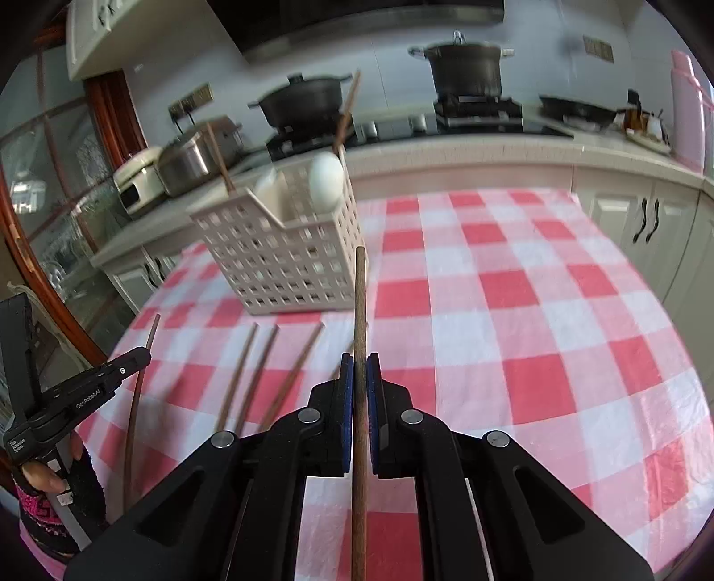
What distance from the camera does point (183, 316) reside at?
35.9 centimetres

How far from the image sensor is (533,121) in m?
0.541

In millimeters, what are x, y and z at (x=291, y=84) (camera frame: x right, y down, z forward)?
(-178, -555, 553)

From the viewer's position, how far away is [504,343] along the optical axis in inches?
8.24

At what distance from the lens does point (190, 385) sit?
25.2cm

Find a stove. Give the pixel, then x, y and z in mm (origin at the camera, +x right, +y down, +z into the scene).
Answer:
(479, 113), at (293, -441, 515)

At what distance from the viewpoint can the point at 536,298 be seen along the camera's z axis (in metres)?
0.235

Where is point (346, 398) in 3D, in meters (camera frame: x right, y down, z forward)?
(-0.004, 0.033, 0.084)

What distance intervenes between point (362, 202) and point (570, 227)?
366mm

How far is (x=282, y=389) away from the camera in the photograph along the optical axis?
0.225 meters

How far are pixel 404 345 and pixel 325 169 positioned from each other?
0.173m

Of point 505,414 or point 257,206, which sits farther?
point 257,206

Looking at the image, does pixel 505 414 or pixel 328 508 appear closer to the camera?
pixel 328 508

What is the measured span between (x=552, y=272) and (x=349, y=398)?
0.930 ft

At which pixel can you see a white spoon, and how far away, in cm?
[327,181], 23.3 cm

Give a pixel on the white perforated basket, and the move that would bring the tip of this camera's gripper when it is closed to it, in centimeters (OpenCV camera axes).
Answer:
[286, 264], offset (-6.9, -6.6, 12.2)

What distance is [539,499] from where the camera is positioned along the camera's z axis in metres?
0.041

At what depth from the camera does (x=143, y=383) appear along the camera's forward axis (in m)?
0.267

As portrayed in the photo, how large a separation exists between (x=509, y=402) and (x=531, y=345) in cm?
5.8
